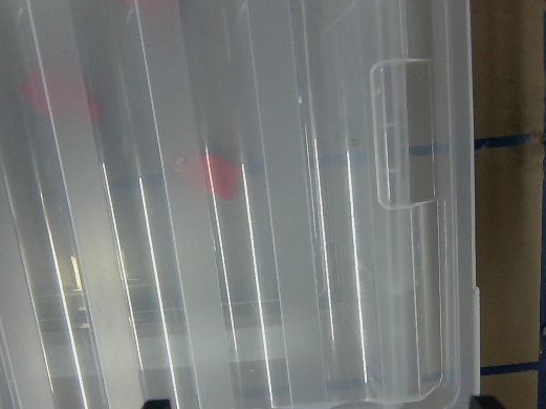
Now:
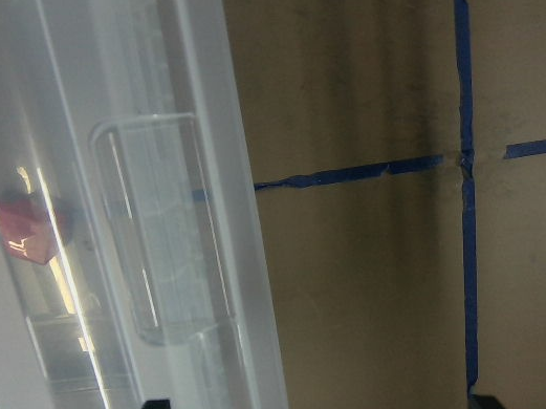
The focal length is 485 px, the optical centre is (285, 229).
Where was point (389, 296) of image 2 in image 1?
[481, 247]
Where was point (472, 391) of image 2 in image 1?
[543, 332]
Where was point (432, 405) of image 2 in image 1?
[510, 343]
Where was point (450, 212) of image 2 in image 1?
[533, 180]
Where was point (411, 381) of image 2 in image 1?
[495, 321]
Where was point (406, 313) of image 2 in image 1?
[494, 262]
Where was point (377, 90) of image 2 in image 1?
[483, 82]
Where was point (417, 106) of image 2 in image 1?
[512, 95]
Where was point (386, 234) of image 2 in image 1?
[482, 195]
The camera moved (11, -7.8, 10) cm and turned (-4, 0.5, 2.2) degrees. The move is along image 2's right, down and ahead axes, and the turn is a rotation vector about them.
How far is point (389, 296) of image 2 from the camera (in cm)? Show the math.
In image 1: (481, 247)
Lens distortion: small
With the camera's turn undone = (481, 247) rotated by (4, -0.5, -2.2) degrees = (476, 206)
Shift in y = 206 - 296 = -90 px
Pixels from centre = 206 - 229 = -23 px
Depth = (focal length * move down - pixels from centre * move ahead) / shift = (485 * (-7.8) - (-23) * 10) / (-90) = (-3783 - (-230)) / (-90) = -3553 / (-90) = 39.5 cm
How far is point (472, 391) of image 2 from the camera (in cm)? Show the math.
In image 1: (543, 332)
Lens distortion: small
With the camera's turn undone = (543, 332) rotated by (4, -0.5, -2.2) degrees = (538, 287)
Shift in y = 287 - 391 = -104 px
Pixels from centre = 287 - 229 = 58 px
Depth = (focal length * move down - pixels from centre * move ahead) / shift = (485 * (-7.8) - 58 * 10) / (-104) = (-3783 - 580) / (-104) = -4363 / (-104) = 42.0 cm
